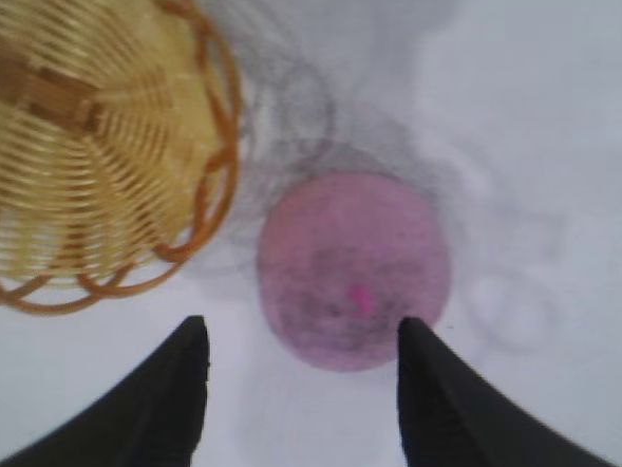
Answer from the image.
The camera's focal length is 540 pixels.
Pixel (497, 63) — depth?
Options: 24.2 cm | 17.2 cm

17.2 cm

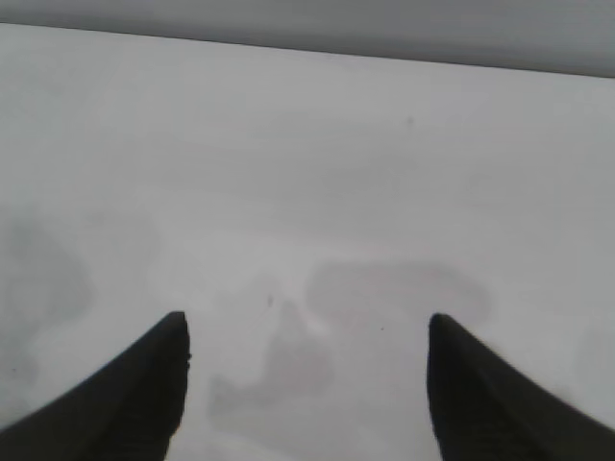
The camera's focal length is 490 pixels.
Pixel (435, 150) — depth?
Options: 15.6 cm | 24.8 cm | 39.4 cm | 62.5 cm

24.8 cm

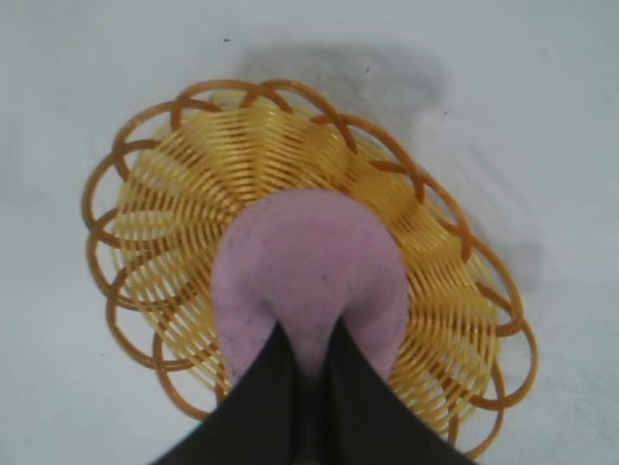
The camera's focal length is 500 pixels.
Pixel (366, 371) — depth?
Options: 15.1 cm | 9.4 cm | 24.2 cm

9.4 cm

